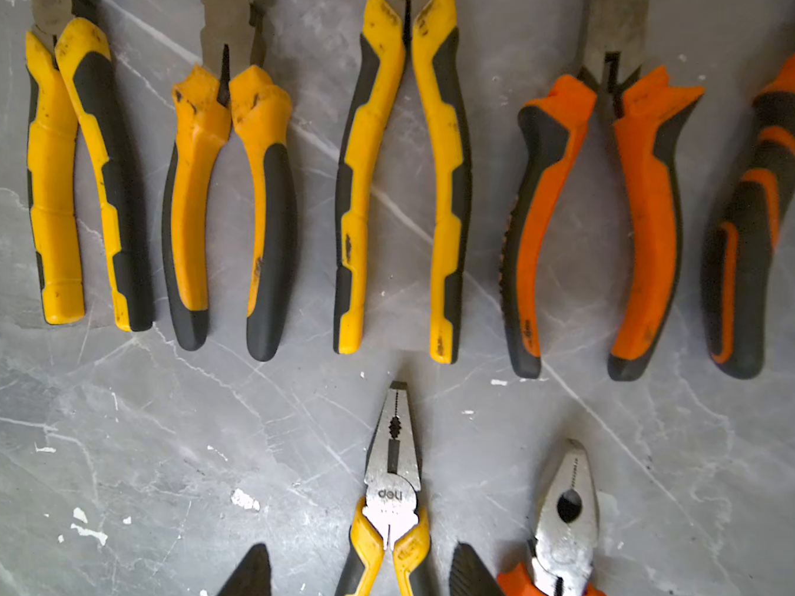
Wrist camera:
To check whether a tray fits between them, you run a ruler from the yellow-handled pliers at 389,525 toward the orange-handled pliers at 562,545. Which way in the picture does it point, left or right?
right

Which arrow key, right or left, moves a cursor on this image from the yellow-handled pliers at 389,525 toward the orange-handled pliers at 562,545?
right

